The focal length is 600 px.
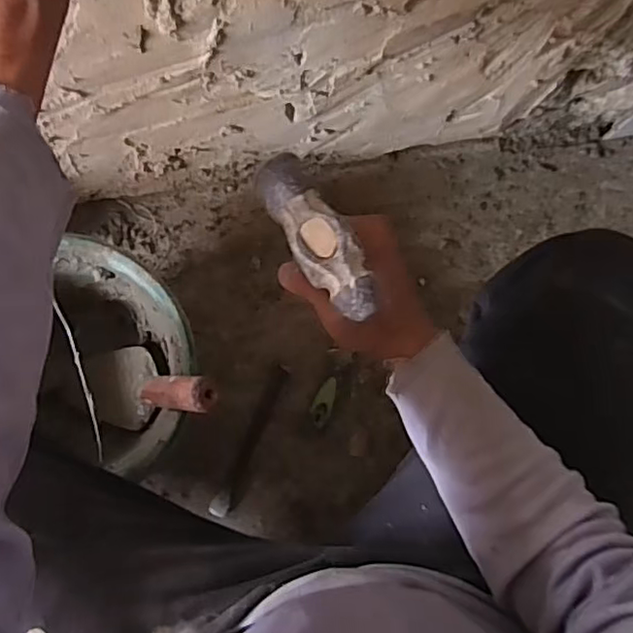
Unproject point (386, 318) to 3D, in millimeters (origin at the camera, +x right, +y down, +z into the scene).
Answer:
(43, 2, 399)

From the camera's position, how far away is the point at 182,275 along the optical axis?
0.79 metres

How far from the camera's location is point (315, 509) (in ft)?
2.44

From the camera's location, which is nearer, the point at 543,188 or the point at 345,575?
the point at 345,575

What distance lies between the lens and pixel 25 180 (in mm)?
295

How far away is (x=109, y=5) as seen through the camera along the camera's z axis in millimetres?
430

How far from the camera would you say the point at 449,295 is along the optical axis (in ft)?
2.65

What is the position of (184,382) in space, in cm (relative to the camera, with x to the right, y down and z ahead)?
(-12.2, 6.0, 53.5)

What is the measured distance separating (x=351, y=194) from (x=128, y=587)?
0.57 meters

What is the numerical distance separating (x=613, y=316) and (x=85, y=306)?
0.58 m

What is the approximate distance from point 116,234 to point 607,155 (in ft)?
2.21

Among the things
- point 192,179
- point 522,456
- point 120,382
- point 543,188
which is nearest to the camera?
point 522,456

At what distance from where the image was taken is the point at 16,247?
294 millimetres

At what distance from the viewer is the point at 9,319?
0.966 feet

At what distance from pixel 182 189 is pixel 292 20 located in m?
0.34

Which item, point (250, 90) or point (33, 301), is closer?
point (33, 301)

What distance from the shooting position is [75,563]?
430 mm

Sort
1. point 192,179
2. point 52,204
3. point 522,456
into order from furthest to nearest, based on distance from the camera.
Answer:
point 192,179, point 522,456, point 52,204

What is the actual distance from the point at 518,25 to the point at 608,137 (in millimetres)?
362

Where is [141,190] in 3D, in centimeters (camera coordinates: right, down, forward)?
(-23.0, -16.2, 76.4)

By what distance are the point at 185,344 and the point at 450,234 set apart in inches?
16.52

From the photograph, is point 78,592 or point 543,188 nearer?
point 78,592

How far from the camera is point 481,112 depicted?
0.74m
